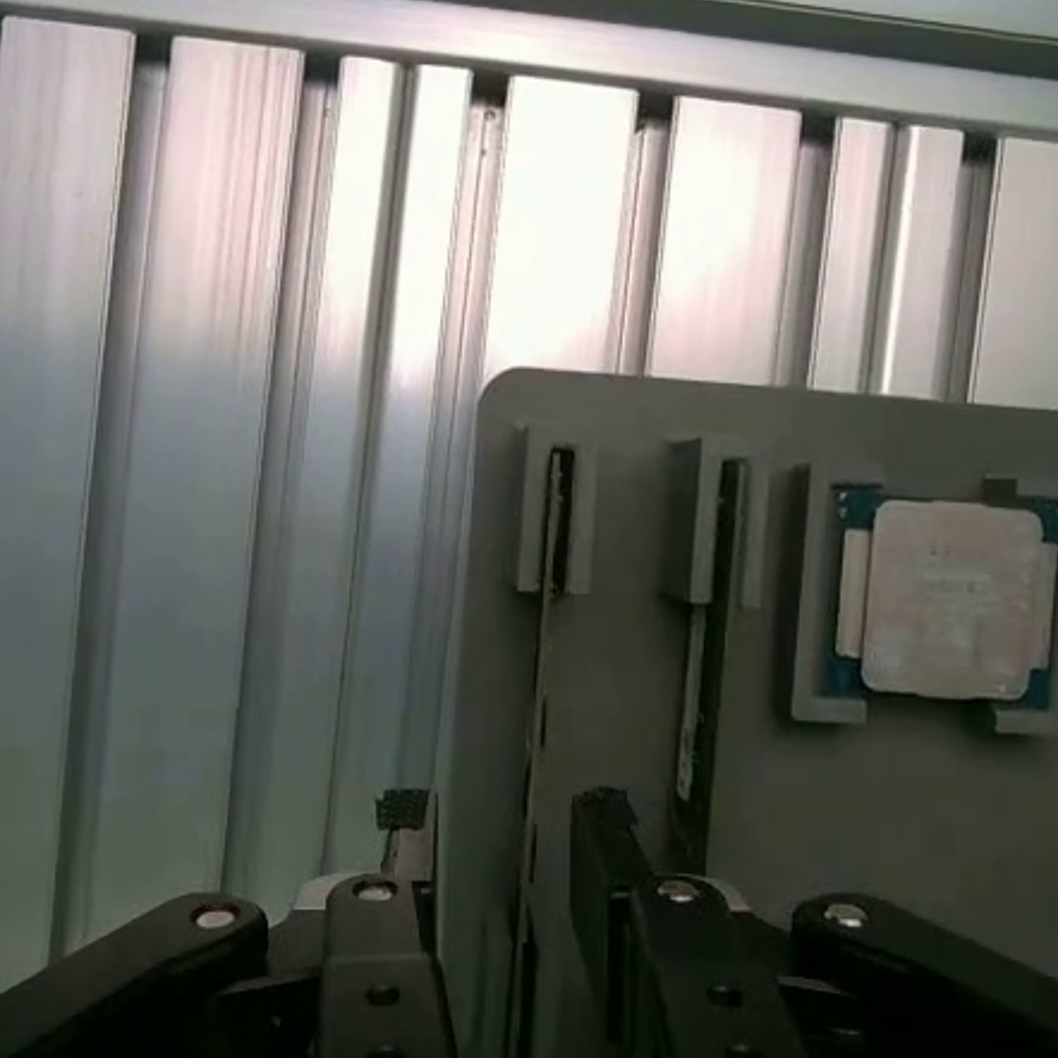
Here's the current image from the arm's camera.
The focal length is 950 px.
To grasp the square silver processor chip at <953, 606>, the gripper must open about 4 cm.
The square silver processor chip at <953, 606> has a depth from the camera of 21 cm.
